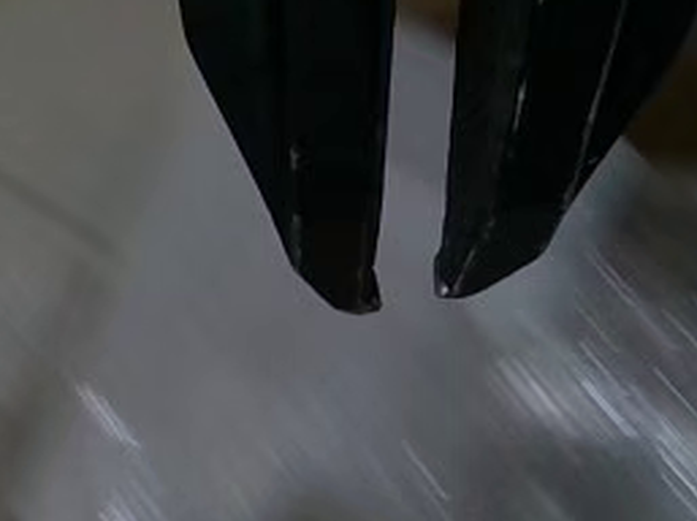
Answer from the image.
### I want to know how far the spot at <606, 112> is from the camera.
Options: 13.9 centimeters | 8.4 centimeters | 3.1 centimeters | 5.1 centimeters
8.4 centimeters

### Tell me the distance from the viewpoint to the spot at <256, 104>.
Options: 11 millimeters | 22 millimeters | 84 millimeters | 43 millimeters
84 millimeters

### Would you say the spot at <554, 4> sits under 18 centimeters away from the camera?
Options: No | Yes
Yes

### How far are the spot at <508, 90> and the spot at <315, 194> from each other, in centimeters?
1.9 centimeters

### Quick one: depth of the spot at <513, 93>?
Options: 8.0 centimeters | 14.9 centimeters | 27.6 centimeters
8.0 centimeters

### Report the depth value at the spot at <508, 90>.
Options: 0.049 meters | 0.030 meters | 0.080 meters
0.080 meters

